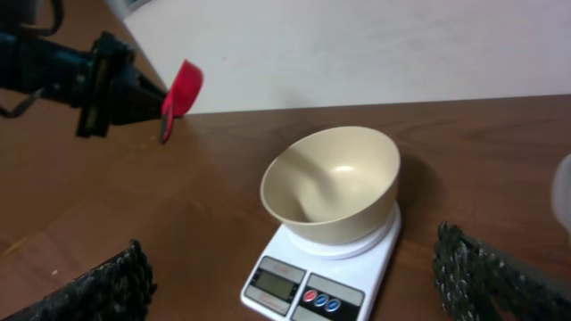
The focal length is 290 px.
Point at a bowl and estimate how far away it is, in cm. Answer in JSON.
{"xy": [327, 188], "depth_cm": 40.6}
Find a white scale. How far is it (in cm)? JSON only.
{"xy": [314, 280], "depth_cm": 32.9}
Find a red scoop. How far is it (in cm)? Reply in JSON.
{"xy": [187, 85], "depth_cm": 30.5}
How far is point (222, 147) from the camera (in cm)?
73.1
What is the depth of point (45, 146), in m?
0.776
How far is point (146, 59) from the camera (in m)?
0.953
